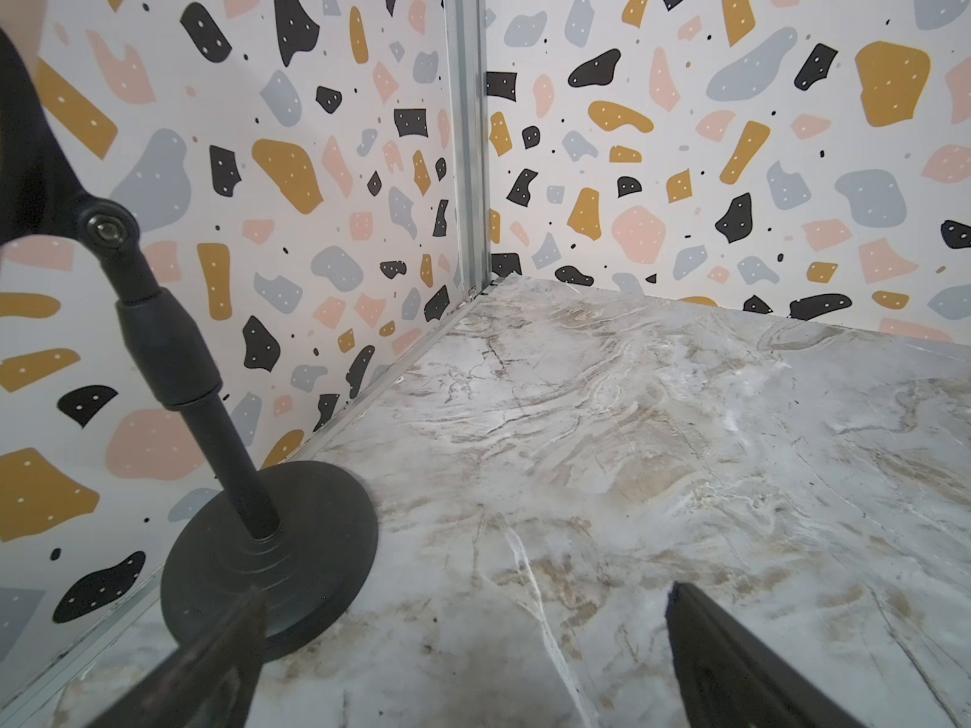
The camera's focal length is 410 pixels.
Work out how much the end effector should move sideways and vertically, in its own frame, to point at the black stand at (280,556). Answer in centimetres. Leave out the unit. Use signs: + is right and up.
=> (-10, -9)
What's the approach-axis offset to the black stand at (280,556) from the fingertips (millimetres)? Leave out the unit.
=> 93
